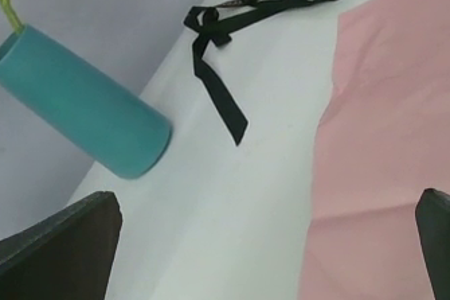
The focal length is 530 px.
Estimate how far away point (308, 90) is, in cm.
56.4
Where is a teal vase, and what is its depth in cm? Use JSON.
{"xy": [66, 90], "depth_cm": 58.4}
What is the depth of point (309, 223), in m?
0.458
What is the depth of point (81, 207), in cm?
12.6
